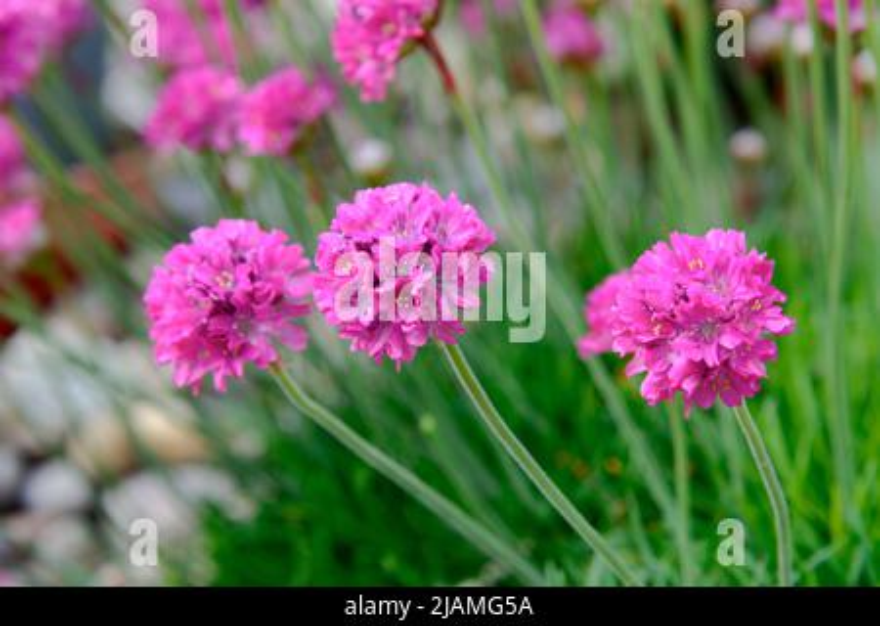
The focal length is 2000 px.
> In this image, is the magenta flower head at <401, 268> narrower than 1.1 cm? Yes or no?
No
> The rock at <57, 490> or the magenta flower head at <401, 268>: which one is farther away from the camera?
The rock
> To grasp the rock at <57, 490>, what opening width is needed in centimetres?
1.9 cm
> Give the 3D distance separating the magenta flower head at <401, 268> and the slender stem at <407, 482>. In centimetres, please.
5.6 cm
